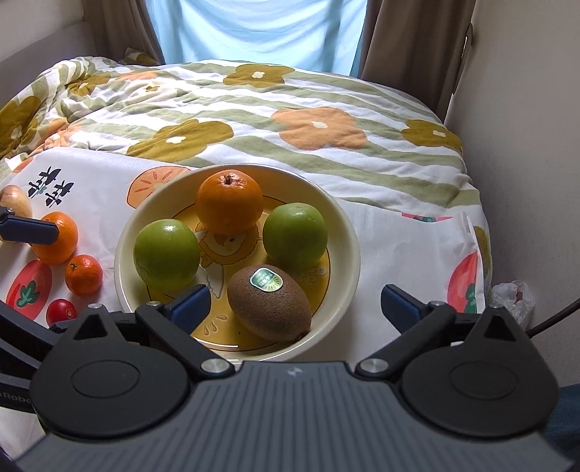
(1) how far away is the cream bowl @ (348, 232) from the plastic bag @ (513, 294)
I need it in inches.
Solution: 25 inches
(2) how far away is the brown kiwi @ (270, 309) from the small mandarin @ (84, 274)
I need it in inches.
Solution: 7 inches
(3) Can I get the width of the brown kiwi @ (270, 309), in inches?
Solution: 2 inches
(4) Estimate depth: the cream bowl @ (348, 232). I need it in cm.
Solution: 22 centimeters
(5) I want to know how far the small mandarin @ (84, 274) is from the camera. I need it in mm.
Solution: 178 millimeters
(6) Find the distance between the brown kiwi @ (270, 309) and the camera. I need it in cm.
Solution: 16 centimeters
